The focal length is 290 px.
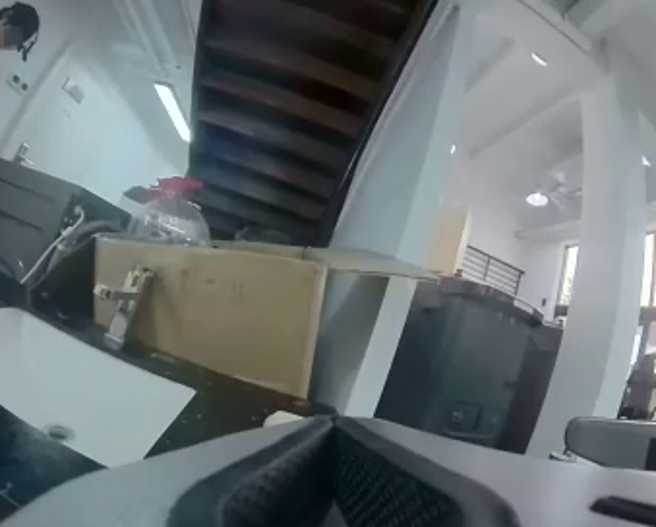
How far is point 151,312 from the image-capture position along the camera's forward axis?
0.591 m

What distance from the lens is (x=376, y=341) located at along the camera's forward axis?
87.6 cm

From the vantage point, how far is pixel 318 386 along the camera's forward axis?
127.5 cm

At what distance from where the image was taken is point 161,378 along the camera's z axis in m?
0.468

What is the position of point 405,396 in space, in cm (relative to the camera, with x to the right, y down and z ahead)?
(28.4, 48.6, 99.2)

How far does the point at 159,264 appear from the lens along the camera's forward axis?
59.2 centimetres

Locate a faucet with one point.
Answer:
(124,303)

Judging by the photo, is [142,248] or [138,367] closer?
[138,367]

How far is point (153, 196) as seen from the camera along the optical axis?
811 mm

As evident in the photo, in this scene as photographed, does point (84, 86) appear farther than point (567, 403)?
Yes

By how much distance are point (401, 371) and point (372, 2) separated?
190.2 centimetres

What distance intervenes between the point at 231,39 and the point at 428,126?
1514 mm

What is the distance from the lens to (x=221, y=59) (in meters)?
1.737

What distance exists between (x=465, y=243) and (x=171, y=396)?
237.7cm

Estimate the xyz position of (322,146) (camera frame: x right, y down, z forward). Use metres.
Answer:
(-0.045, -0.896, 2.149)

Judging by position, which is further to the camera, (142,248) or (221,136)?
(221,136)

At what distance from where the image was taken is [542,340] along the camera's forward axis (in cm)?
110.7

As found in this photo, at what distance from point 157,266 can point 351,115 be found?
1.795 metres
